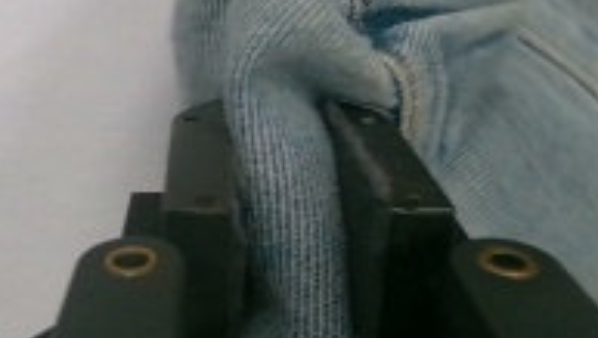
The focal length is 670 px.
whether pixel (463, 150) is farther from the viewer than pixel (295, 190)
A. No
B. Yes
B. Yes
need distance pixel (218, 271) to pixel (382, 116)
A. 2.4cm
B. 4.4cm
B. 4.4cm
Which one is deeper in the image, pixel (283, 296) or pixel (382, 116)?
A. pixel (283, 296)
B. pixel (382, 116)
B. pixel (382, 116)
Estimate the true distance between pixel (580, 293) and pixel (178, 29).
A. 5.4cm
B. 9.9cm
B. 9.9cm
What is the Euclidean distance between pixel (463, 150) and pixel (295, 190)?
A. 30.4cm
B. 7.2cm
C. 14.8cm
B. 7.2cm
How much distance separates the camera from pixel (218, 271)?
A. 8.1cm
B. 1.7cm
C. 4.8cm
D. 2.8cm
A. 8.1cm
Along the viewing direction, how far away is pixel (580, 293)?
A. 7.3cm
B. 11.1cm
A. 7.3cm
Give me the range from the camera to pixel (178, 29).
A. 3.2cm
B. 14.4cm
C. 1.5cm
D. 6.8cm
B. 14.4cm
